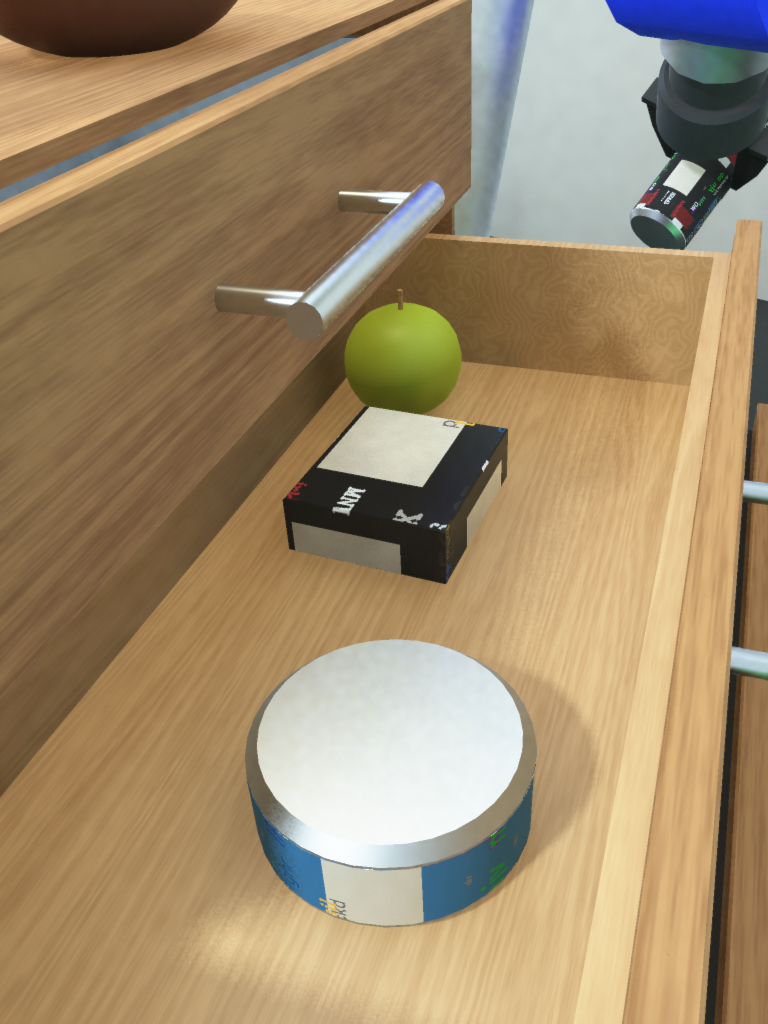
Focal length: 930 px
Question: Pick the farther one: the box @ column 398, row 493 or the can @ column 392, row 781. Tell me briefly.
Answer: It's the box.

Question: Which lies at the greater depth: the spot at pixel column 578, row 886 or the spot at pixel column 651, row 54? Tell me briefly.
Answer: The spot at pixel column 651, row 54.

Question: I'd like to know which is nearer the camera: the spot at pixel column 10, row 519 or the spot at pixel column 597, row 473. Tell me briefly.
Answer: The spot at pixel column 10, row 519 is nearer the lens.

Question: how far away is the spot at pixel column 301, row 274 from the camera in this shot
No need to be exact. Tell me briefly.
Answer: Estimated at 31 centimetres.

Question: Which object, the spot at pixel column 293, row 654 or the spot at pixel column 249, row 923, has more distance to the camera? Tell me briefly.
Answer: The spot at pixel column 293, row 654 lies farther out.

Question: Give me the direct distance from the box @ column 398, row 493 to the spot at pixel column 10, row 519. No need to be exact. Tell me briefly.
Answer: 21 centimetres

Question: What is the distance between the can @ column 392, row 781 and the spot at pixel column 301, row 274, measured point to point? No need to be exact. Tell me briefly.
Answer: I get 17 centimetres.

